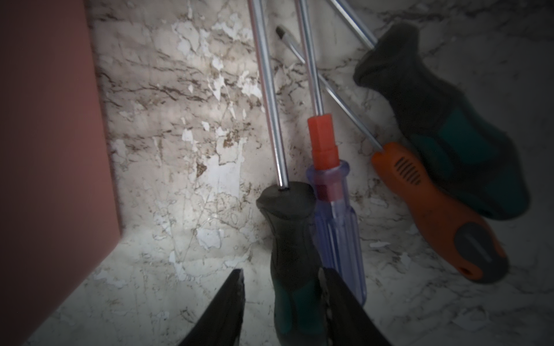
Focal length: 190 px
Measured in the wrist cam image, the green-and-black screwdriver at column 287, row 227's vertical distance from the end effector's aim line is 2.9 centimetres up.
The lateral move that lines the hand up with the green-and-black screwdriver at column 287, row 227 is 0.4 centimetres to the right.
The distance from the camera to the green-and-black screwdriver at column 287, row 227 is 8.5 centimetres.
